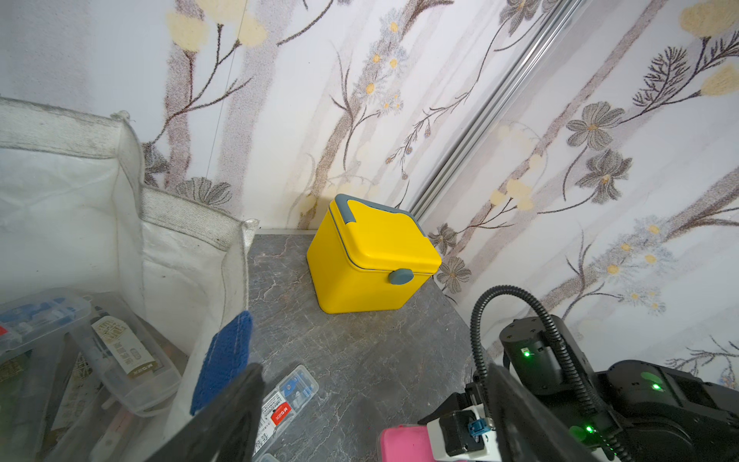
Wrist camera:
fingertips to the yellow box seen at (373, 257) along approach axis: 11 inches
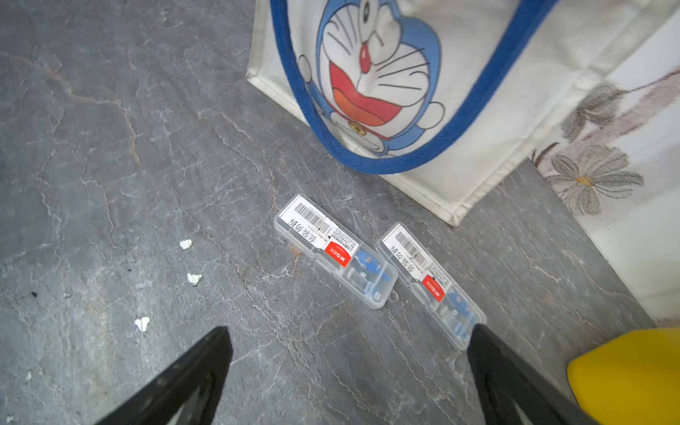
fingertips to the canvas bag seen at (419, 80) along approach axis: 5 inches
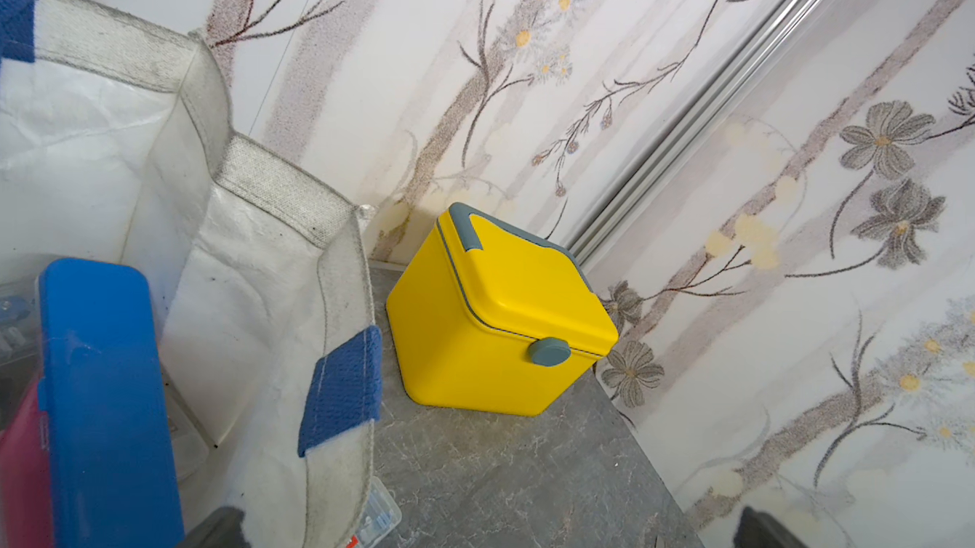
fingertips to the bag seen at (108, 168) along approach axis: 7 inches
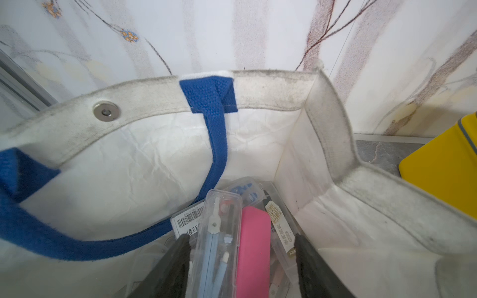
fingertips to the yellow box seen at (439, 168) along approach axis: 6 inches
